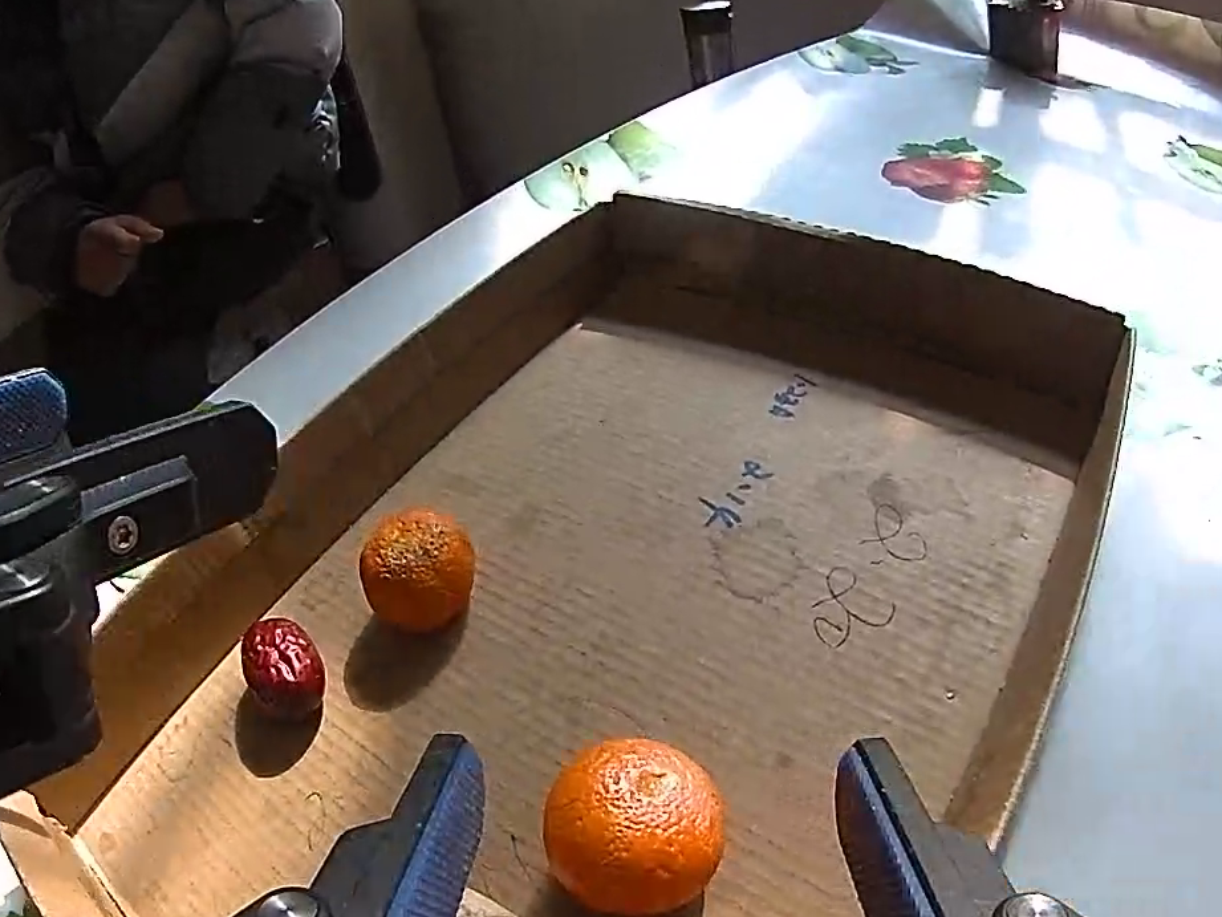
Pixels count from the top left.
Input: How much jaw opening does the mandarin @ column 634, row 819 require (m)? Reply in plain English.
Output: A gripper closing on the mandarin @ column 634, row 819 needs an opening of about 0.034 meters.
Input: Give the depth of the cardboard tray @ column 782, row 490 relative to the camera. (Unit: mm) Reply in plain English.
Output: Along the camera's viewing axis, the cardboard tray @ column 782, row 490 is 230 millimeters out.
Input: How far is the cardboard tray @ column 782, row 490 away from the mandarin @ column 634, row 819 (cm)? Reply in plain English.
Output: Straight-line distance, the cardboard tray @ column 782, row 490 to the mandarin @ column 634, row 819: 11.7 centimeters.
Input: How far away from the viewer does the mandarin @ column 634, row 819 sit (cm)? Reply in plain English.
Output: The camera sees the mandarin @ column 634, row 819 at a depth of 14.2 centimeters.
